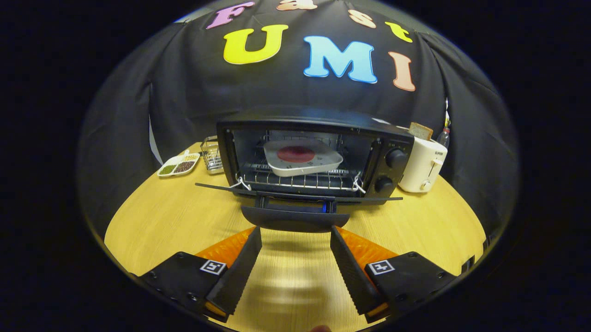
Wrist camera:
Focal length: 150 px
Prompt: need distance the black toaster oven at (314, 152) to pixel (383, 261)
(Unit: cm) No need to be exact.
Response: 26

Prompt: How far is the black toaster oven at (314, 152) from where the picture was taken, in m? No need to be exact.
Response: 0.31

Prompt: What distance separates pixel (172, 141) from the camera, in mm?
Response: 659

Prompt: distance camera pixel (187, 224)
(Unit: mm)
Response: 221

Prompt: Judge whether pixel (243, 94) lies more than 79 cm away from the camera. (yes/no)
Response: no

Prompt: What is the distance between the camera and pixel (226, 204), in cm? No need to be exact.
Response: 27

